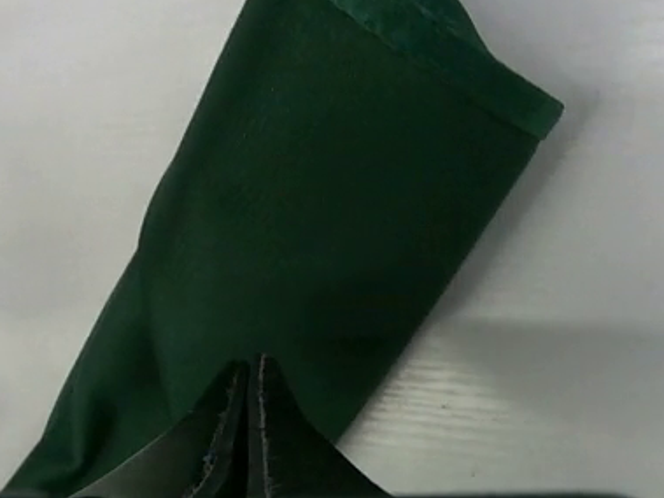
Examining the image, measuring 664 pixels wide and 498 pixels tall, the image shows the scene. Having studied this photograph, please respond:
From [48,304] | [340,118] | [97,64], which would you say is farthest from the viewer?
[48,304]

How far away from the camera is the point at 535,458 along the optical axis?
0.18 metres

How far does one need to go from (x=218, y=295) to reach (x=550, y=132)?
9.0 cm

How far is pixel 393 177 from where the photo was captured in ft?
0.51

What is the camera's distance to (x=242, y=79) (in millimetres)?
157

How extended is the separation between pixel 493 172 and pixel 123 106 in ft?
0.40

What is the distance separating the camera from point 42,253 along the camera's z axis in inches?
9.63

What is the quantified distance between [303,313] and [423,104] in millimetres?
60

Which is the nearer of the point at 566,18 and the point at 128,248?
the point at 566,18

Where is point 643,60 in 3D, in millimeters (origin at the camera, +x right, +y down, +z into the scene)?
(67, -40, 157)

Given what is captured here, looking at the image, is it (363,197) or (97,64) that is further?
(97,64)

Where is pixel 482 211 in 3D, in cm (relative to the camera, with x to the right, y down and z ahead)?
(3.4, -0.8, 16.1)

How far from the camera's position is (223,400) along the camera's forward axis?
11.3cm

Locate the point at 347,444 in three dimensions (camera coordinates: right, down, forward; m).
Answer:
(0.004, 0.058, 0.202)

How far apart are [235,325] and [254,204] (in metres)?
0.04

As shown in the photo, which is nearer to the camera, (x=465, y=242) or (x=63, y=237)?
(x=465, y=242)

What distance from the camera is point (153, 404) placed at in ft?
0.70

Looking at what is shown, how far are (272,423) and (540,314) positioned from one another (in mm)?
94

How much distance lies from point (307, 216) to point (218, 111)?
3.2 cm

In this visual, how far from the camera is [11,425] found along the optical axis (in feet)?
0.88

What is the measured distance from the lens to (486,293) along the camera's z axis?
179mm

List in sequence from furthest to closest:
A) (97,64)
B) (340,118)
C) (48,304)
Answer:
1. (48,304)
2. (97,64)
3. (340,118)

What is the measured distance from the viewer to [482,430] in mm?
184
